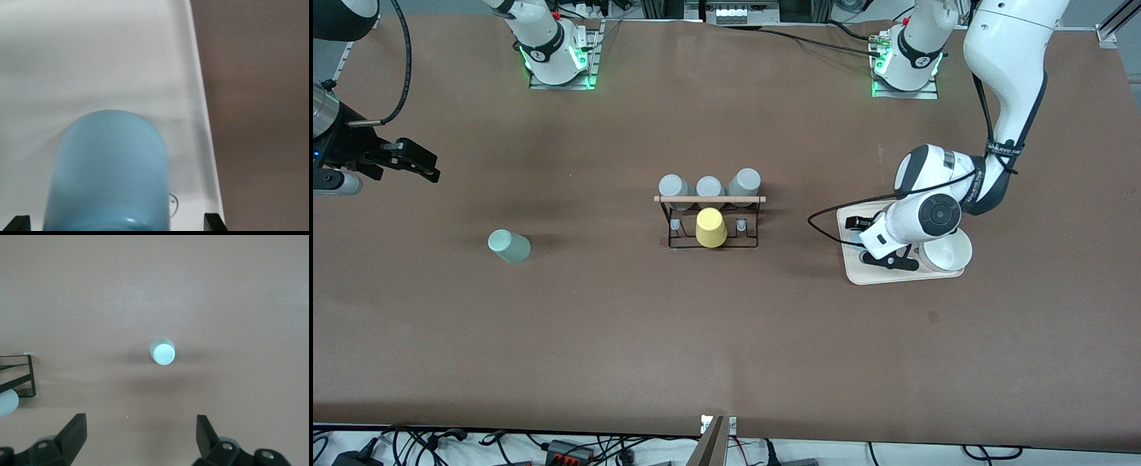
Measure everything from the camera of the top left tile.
Operator: The white tray at 81,38 sideways from the fingers: how far, in meters? Answer in JSON. Use signs: + is left.
Robot: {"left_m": 0.022}
Operator: What's the straight-line gap from fingertip to the light blue cup at 108,189, in meters? Answer in JSON.
Robot: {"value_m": 0.048}
Operator: From the camera's perspective on the wrist, up or down to point at the white tray at 81,38? Answer in JSON.
Robot: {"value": "up"}
Operator: The white tray at 81,38: how far in front of the fingers, along the direction the hand points, in meters? Answer in JSON.
Robot: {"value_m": 0.014}
